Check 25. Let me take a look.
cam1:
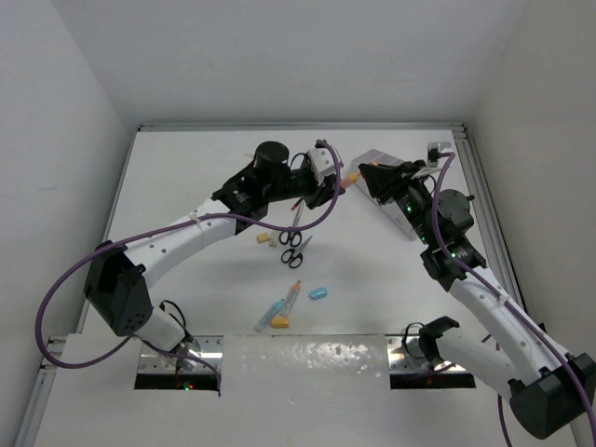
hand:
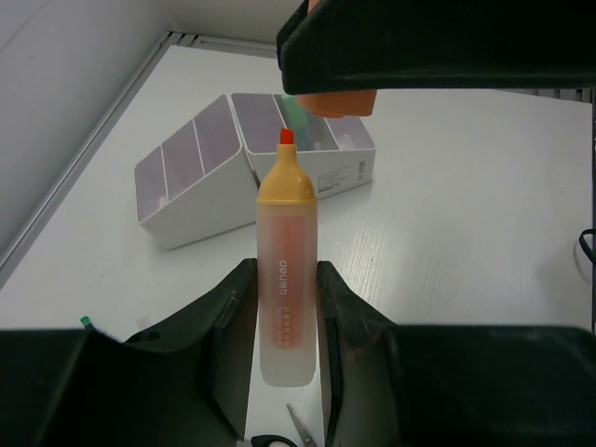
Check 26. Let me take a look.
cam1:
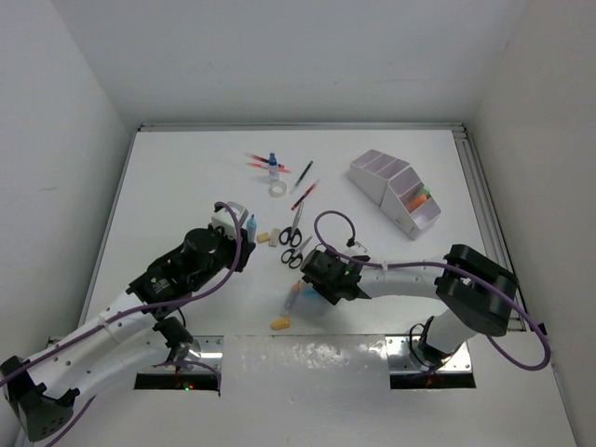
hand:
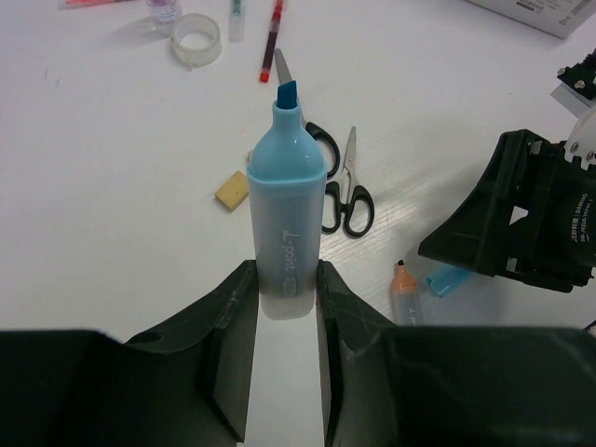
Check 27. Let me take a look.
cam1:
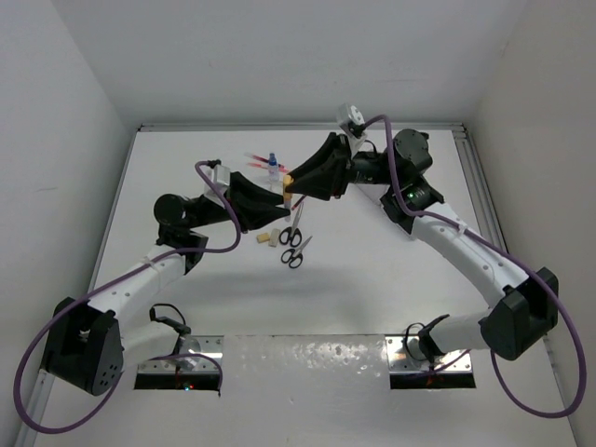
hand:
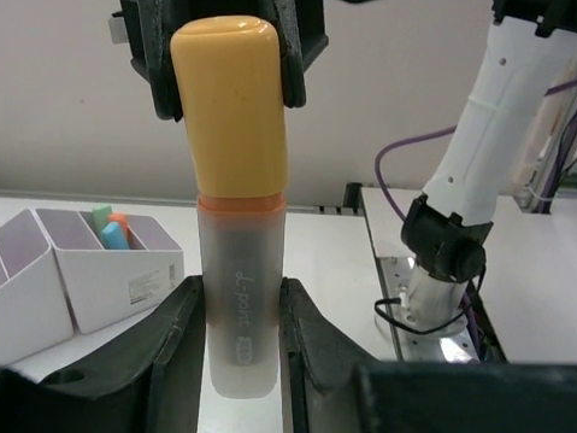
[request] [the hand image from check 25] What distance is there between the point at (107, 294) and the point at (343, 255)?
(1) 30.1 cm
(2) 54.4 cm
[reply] 1
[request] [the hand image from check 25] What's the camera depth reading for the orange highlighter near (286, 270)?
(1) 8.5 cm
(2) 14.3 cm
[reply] 2
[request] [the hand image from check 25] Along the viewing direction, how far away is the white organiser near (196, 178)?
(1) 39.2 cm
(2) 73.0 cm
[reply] 1
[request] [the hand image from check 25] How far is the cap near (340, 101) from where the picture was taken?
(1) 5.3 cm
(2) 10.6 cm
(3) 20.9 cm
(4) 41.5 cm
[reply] 2
